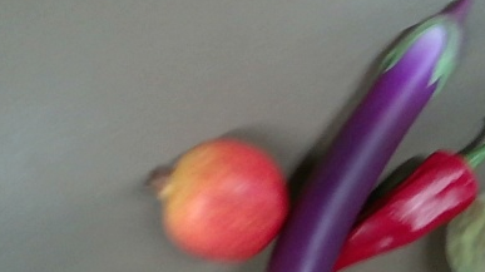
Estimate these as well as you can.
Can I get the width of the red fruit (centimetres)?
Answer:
Around 7.8 centimeters.
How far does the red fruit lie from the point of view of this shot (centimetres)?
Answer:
Around 27.7 centimeters.
